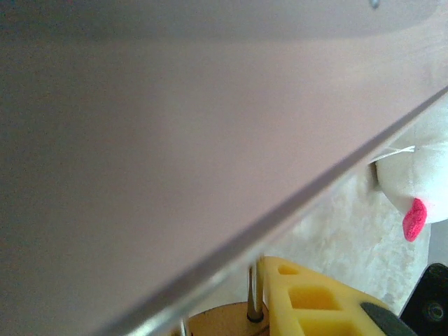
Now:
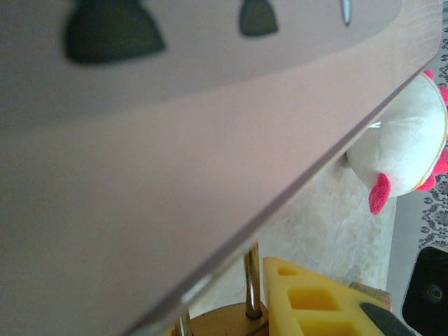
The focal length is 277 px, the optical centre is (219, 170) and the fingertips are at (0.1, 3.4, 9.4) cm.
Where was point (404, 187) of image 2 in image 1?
[441, 214]
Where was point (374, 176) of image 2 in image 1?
[408, 201]
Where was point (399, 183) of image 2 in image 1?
[435, 209]
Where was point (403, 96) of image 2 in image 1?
[437, 120]
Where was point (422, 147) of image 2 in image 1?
out of view
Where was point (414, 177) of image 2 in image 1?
out of view
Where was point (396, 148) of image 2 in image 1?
[432, 173]
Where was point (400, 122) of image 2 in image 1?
[435, 147]
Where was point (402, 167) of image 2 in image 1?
[439, 193]
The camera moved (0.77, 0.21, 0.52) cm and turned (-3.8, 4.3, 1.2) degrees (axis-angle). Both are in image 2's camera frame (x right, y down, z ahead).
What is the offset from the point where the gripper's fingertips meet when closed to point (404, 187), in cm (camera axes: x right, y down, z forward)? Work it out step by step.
Same point in image 1: (441, 214)
Lens distortion: small
With the camera's turn undone = (441, 214) rotated by (3.8, -4.3, -1.2) degrees = (408, 189)
Disparity in x = 408 - 404 = 4 px, too small to triangulate
Estimated depth ~ 24.6 cm
Right of the camera ~ 16.7 cm
Down from the camera ~ 1.6 cm
Offset = (right, down, depth) - fingertips = (16.7, 1.6, 24.6) - (0.1, 3.4, 9.4) = (16.6, -1.8, 15.2) cm
Between the fingers? no
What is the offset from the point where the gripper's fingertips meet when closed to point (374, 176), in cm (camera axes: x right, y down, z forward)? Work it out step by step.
Same point in image 1: (408, 201)
Lens distortion: small
With the camera's turn undone = (408, 201) rotated by (3.8, -4.3, -1.2) degrees = (379, 178)
Disparity in x = 379 - 374 = 5 px, too small to triangulate
Estimated depth ~ 24.9 cm
Right of the camera ~ 14.1 cm
Down from the camera ~ 0.5 cm
Offset = (right, down, depth) - fingertips = (14.1, 0.5, 24.9) - (0.1, 3.4, 9.4) = (14.0, -2.9, 15.5) cm
Between the fingers? no
